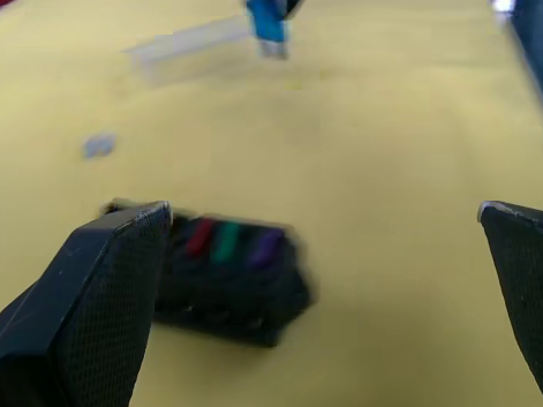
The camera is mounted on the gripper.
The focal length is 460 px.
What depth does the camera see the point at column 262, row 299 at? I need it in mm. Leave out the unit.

173

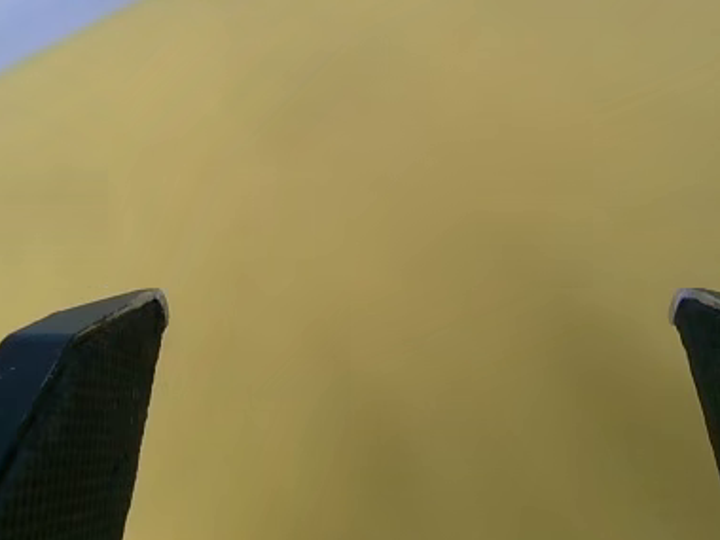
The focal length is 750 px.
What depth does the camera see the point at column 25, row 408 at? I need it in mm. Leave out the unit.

63

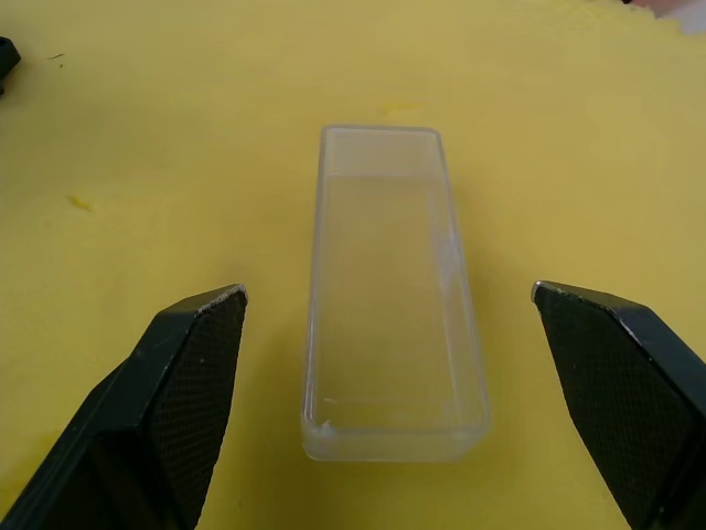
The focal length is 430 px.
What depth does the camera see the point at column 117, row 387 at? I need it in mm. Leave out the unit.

60

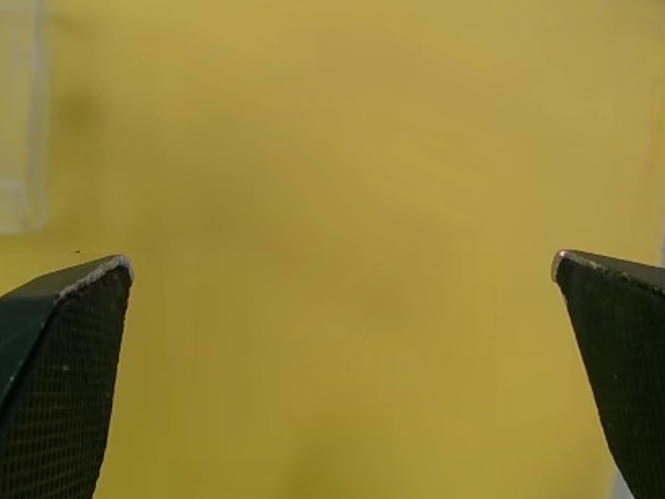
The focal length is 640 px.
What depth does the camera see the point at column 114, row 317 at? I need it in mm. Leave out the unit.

94

